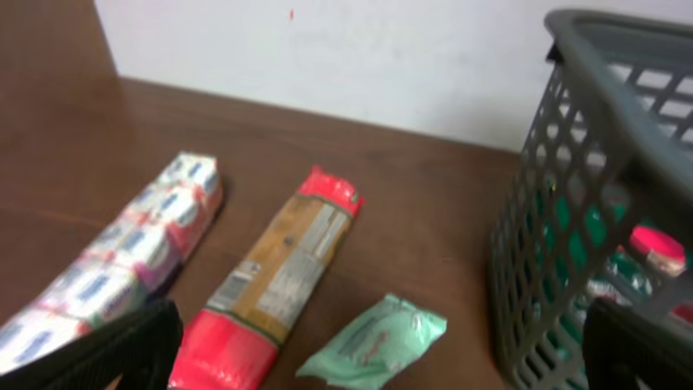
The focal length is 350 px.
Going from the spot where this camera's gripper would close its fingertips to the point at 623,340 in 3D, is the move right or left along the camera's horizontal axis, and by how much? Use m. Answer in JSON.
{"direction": "right", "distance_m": 0.053}

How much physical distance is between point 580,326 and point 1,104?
70.6 centimetres

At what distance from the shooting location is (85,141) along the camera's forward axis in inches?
21.06

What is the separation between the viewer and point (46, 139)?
52.9 centimetres

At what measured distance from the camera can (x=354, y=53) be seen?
578mm

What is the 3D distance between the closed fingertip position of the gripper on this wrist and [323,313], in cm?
29.6

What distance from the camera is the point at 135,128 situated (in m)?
0.573

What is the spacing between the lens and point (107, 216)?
437 mm

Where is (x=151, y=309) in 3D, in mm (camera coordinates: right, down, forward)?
(-48, 27, 84)

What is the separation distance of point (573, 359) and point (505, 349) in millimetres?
281

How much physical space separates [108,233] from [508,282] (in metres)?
0.394

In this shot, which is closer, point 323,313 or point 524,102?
point 323,313

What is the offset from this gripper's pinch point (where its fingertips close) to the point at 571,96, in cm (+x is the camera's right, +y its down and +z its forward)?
(15.3, -10.1, 14.2)

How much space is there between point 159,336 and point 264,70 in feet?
2.001

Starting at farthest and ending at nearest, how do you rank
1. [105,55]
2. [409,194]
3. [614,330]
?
1. [105,55]
2. [409,194]
3. [614,330]

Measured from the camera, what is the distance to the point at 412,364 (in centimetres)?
34.5

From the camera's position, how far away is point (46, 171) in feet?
1.579

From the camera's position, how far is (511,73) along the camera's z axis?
55.2 cm

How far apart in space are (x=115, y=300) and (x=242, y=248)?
14.8 centimetres

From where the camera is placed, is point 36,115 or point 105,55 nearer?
point 36,115

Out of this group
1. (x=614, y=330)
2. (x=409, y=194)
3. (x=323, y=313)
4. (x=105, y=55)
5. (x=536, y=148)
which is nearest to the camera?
(x=614, y=330)

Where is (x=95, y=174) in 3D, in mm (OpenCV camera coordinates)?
(-353, -29, 486)

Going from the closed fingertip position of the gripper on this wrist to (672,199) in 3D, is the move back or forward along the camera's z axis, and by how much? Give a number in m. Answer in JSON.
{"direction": "forward", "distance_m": 0.040}

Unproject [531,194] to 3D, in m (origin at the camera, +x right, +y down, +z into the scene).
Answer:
(0.158, -0.001, 0.304)

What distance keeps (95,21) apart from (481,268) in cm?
75.0

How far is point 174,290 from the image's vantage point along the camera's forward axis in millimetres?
375

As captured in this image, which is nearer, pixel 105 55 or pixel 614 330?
pixel 614 330
